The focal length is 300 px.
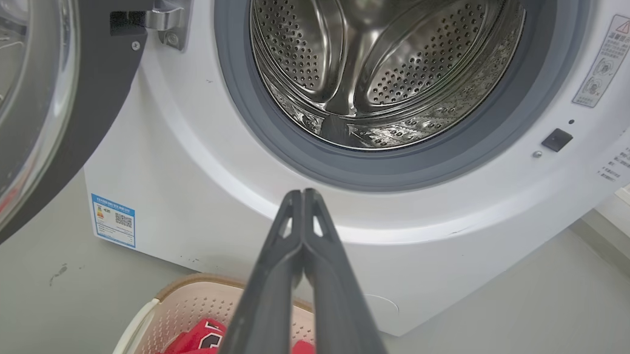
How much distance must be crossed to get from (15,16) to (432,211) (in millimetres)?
432

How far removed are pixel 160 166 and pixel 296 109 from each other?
39.4 centimetres

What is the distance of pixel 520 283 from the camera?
906 millimetres

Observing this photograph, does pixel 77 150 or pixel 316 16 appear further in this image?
pixel 316 16

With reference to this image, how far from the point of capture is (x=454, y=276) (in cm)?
45.5

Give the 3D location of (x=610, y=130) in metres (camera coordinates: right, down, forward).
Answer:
(0.299, -0.047, 0.297)

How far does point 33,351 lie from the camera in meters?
0.390

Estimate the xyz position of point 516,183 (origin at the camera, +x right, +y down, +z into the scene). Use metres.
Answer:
(0.242, 0.008, 0.361)

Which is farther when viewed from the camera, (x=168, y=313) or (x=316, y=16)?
(x=316, y=16)

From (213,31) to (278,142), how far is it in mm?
138

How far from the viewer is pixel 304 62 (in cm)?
69.4

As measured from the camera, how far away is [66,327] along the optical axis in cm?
42.5

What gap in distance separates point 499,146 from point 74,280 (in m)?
0.651

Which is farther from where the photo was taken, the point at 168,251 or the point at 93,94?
the point at 168,251

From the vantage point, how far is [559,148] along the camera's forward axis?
0.328 meters

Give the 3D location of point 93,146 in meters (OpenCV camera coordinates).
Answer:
(-0.206, -0.028, 0.271)

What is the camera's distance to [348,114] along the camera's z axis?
754mm

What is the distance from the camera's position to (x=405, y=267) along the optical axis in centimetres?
45.3

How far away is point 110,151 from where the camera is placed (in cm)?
38.1

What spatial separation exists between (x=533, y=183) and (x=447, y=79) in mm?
401

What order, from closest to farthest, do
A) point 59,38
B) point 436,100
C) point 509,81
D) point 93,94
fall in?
point 59,38
point 93,94
point 509,81
point 436,100

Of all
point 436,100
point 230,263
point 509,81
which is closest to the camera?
point 509,81

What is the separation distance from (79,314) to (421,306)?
21.84 inches
